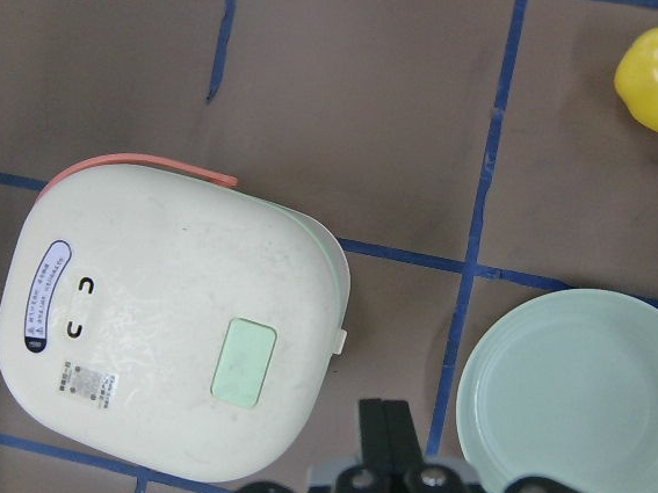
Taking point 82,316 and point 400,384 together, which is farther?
point 400,384

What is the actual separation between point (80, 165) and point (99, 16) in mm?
229

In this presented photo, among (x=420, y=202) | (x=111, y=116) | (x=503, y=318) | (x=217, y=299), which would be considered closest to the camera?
(x=217, y=299)

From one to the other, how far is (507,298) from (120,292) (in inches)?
12.01

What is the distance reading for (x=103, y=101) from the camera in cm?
48.6

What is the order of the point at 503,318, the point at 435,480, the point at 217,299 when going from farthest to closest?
1. the point at 503,318
2. the point at 217,299
3. the point at 435,480

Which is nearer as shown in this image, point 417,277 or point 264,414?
point 264,414

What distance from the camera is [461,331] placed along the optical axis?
1.485 ft

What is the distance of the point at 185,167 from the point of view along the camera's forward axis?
1.084 feet

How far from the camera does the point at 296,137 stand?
0.464 meters

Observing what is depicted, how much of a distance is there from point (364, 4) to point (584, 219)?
25.9cm

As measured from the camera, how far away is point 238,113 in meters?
0.470

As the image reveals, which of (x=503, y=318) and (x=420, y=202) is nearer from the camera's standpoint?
(x=503, y=318)

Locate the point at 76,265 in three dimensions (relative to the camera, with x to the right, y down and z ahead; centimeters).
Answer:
(-13.7, 1.0, 29.6)

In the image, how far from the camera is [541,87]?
17.14 inches

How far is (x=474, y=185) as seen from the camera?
1.463ft

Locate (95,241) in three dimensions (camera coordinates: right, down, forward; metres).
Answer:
(-0.126, -0.003, 0.294)

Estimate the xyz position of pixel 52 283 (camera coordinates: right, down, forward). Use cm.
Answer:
(-15.0, 2.0, 29.7)

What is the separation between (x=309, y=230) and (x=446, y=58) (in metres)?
0.228

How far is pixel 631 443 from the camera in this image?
0.431 meters

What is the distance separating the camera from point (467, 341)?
1.484ft

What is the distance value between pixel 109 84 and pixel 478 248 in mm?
357

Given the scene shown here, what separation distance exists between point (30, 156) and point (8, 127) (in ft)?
0.114
